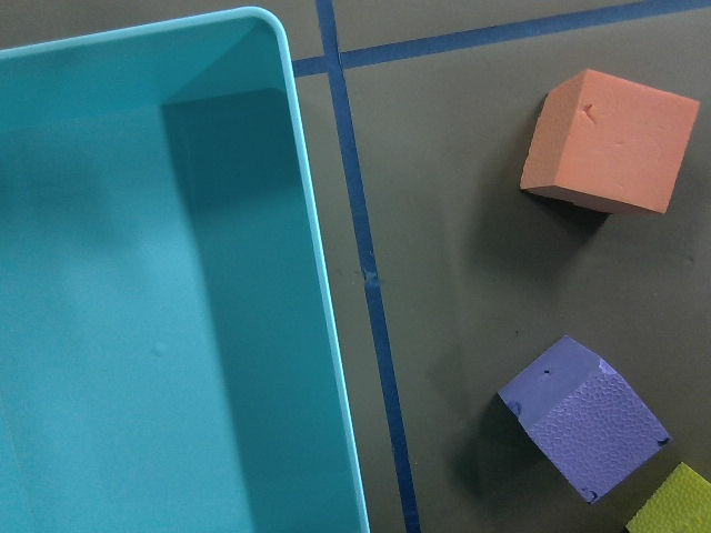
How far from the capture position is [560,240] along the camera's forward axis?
0.33m

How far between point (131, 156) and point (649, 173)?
0.30m

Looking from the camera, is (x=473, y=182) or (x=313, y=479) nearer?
(x=473, y=182)

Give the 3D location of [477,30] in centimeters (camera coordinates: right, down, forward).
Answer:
(7.4, -14.6, 31.5)

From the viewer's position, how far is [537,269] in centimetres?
33.6

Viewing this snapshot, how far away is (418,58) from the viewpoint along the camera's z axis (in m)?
0.32

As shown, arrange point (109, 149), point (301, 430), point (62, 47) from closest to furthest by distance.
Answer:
point (62, 47) → point (109, 149) → point (301, 430)

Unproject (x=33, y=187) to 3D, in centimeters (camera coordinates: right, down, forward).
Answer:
(-20.1, -5.2, 32.2)

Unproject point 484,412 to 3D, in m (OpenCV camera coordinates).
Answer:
(0.087, 0.097, 0.349)

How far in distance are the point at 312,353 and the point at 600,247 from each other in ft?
0.66

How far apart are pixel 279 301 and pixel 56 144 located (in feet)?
0.55

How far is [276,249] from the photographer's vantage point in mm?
331

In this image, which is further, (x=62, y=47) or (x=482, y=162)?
(x=482, y=162)

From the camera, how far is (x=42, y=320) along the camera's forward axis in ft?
1.09

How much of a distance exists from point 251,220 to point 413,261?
10.7 centimetres

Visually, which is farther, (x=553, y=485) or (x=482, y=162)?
(x=553, y=485)

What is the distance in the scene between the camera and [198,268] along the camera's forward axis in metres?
0.33

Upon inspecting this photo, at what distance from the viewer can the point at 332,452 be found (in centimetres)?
35.1

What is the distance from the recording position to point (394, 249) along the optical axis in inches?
13.10

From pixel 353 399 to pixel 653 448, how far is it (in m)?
0.18

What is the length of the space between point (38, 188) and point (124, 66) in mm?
125

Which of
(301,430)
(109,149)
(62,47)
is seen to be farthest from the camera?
(301,430)

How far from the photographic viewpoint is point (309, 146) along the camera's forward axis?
1.059 ft
